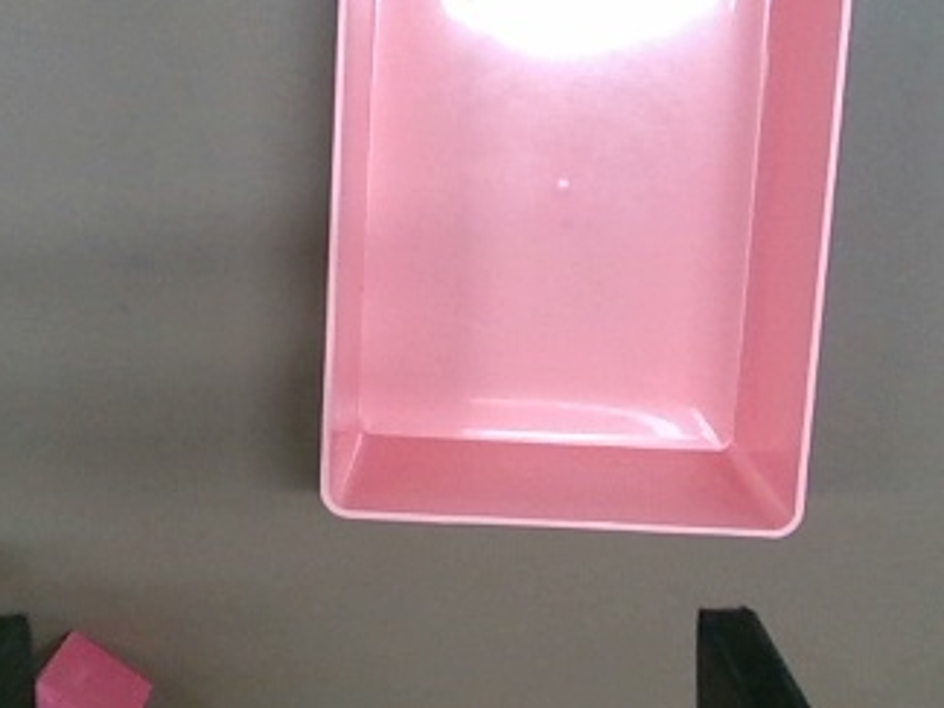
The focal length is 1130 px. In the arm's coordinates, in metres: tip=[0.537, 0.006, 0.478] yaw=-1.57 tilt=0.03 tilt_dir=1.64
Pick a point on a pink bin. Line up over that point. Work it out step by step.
Pink bin: pixel (348, 185)
Going straight down, the gripper lands at: (440, 221)
Offset right in the picture ≈ -0.048 m
Offset up in the picture ≈ 0.026 m
Picture right, in the arm's axes = (cos(yaw), sin(yaw)) = (cos(-1.57), sin(-1.57)) = (0.001, -1.000)
Picture up, in the arm's axes = (-sin(yaw), cos(yaw)) = (1.000, 0.001)
Move = offset right × picture right + offset up × picture up = -0.048 × (0.001, -1.000) + 0.026 × (1.000, 0.001) = (0.026, 0.048) m
Goal = tip + move = (0.537, 0.006) + (0.026, 0.048) = (0.563, 0.054) m
Length of the move = √(0.026² + 0.048²) = 0.055 m
Lined up already (within 0.02 m)? 0.055 ≥ 0.02, so no
